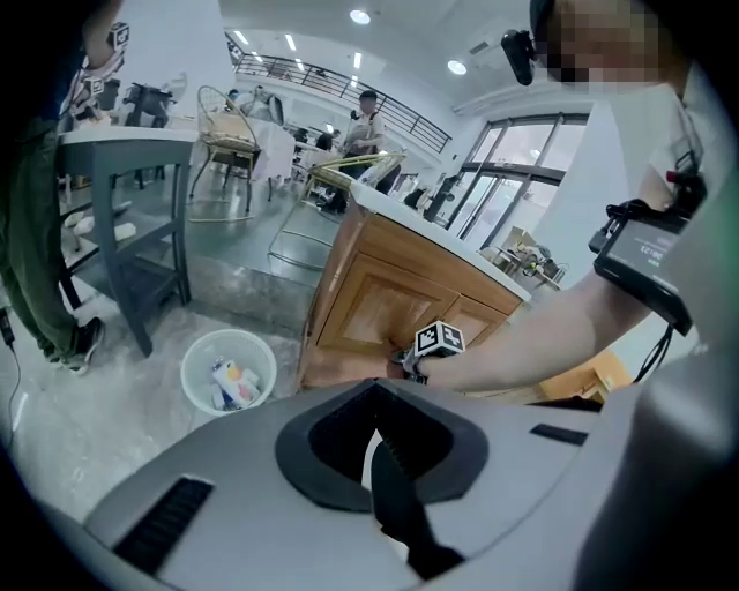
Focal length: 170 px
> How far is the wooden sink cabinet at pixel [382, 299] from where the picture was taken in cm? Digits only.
38.4
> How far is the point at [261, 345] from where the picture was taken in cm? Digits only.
50.4
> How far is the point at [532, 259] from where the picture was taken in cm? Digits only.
154.8
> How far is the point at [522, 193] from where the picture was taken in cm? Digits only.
260.2
